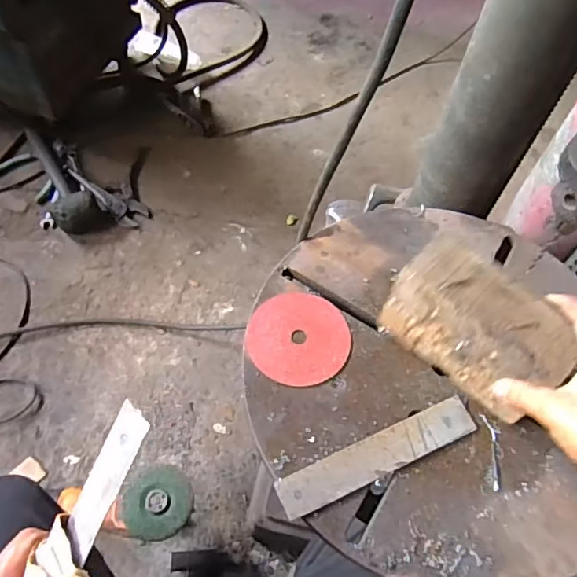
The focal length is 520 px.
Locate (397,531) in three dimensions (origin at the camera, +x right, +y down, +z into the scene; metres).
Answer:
(0.091, 0.203, 0.438)

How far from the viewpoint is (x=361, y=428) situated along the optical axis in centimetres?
47.9

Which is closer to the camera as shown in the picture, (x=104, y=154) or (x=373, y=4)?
(x=104, y=154)

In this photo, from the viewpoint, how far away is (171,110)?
4.066 feet

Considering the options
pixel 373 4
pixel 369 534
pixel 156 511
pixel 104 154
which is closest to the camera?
pixel 369 534

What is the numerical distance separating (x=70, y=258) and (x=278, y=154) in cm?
52.5

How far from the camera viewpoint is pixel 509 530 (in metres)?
0.444

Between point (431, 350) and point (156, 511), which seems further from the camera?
point (156, 511)

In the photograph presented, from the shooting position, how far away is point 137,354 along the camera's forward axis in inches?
37.00

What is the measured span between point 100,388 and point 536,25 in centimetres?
81.3

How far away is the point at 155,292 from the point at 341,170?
503 mm

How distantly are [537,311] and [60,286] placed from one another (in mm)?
862

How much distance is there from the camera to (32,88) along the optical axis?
1.003 m

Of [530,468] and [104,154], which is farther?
[104,154]

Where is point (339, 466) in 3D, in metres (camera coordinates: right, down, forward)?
(0.045, 0.156, 0.458)

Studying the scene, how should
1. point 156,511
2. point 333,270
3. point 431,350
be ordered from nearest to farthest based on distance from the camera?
point 431,350, point 333,270, point 156,511

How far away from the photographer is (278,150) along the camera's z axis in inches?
49.16

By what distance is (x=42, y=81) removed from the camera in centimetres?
101.4

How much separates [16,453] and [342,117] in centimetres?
98.5

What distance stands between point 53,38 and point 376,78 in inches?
35.09

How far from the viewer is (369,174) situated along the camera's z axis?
1198 mm

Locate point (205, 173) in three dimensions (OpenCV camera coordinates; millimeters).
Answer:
(-187, -260, 1181)

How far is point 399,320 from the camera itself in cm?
50.2
